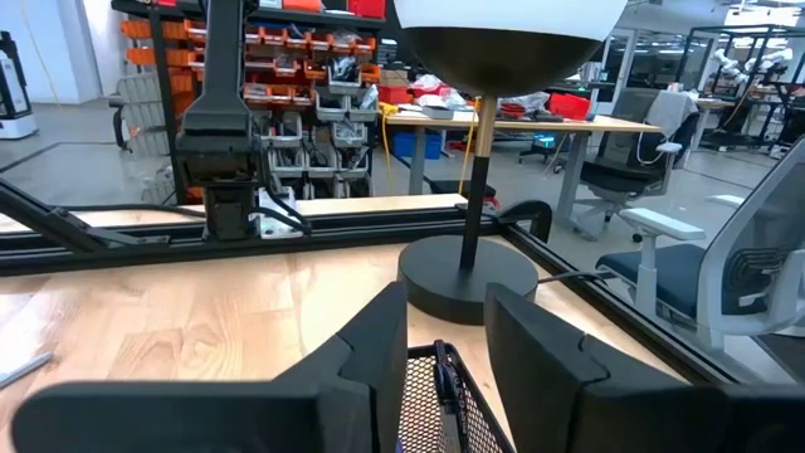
Straight-line range from the fingertips to the pen at <443, 366>: 9.1 cm.
